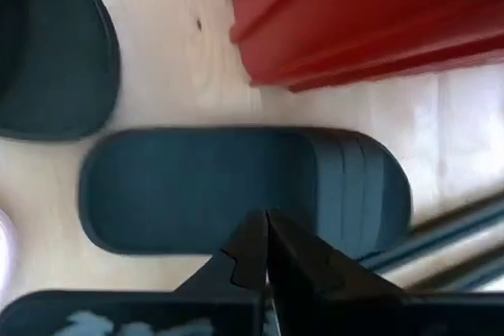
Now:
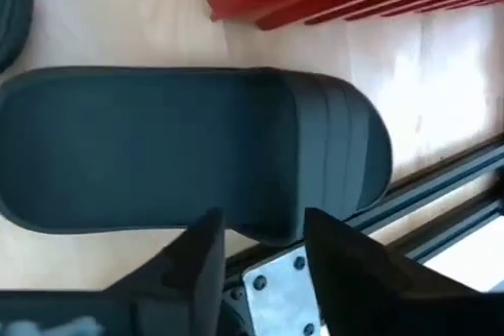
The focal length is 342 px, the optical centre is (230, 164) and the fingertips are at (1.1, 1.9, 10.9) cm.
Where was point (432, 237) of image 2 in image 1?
[459, 277]
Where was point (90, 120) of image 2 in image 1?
[156, 168]
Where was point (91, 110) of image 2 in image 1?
[157, 160]
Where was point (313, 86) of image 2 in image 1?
[331, 139]
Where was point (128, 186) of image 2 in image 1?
[184, 219]
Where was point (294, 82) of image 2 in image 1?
[314, 137]
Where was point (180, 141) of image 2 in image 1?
[223, 185]
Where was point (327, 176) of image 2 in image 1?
[344, 216]
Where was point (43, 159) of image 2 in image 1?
[122, 197]
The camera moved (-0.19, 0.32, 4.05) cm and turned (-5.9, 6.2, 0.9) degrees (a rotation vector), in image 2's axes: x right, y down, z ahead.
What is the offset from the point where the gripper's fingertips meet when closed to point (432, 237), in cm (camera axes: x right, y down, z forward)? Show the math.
Match in image 1: (459, 277)
Lens distortion: small
Without the rotation = (459, 277) rotated by (5.9, -6.2, -0.9) degrees = (405, 230)
Parallax in x = 405 - 432 = -27 px
Pixels from centre = 405 - 230 = 175 px
Depth = (focal length * move right - pixels from centre * move ahead) / parallax = (342 * (-0.19) - 175 * 4.05) / (-27) = (-64.98 - 708.75) / (-27) = -773.73 / (-27) = 28.7 cm
Right of the camera ~ 17.1 cm
Down from the camera ~ 6.2 cm
From the fingertips = (right, down, depth) - fingertips = (17.1, 6.2, 28.7) - (1.1, 1.9, 10.9) = (16.0, 4.3, 17.8) cm
Is that point where the fingertips would close? no
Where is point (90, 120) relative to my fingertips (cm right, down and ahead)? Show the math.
Match in image 1: (156, 168)
Lens distortion: small
Without the rotation = (156, 168) rotated by (5.9, -6.2, -0.9) degrees = (116, 134)
Parallax in x = 116 - 90 = 26 px
Pixels from centre = 116 - 230 = -114 px
Depth = (focal length * move right - pixels from centre * move ahead) / parallax = (342 * (-0.19) - (-114) * 4.05) / 26 = (-64.98 - (-461.7)) / 26 = 396.72 / 26 = 15.3 cm
Right of the camera = (x - centre x) * depth / focal length = (90 - 230) * 15.3 / 342 = -6.3 cm
Down from the camera = (y - centre y) * depth / focal length = (120 - 164) * 15.3 / 342 = -2.0 cm
From the fingertips = (right, down, depth) - fingertips = (-6.3, -2.0, 15.3) - (1.1, 1.9, 10.9) = (-7.4, -3.9, 4.4) cm
Is that point where the fingertips would close? no
